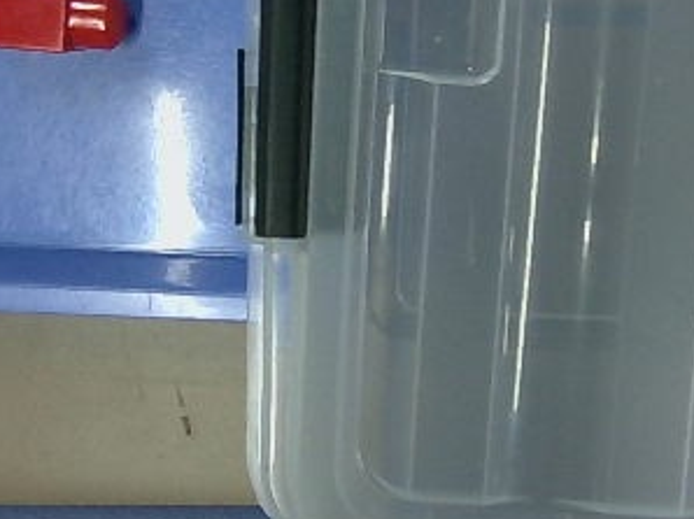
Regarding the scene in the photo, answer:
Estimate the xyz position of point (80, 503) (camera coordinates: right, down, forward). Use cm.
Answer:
(-12.6, 11.5, 53.5)

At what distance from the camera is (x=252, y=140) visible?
316 mm

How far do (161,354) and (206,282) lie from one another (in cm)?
4.7

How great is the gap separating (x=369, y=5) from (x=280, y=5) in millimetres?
27

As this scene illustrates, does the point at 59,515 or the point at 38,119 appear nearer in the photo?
the point at 38,119

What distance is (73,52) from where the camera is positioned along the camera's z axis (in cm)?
48.6

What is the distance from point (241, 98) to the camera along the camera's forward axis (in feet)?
1.057

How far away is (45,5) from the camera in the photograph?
1.498 feet

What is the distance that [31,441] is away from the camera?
53.0cm

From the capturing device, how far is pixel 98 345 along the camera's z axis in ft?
1.694

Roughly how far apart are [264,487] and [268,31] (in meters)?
0.138

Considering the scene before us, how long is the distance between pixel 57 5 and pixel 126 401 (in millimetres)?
186

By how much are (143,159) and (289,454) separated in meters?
0.203

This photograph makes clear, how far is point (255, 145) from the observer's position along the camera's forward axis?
12.38 inches

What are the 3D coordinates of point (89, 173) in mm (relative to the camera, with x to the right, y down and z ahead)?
(-117, -40, 498)

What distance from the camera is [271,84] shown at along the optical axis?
0.308 m

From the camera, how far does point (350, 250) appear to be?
329 mm

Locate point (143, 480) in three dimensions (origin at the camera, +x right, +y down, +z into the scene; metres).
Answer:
(-0.096, 0.104, 0.530)

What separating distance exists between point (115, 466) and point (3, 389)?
2.50 inches
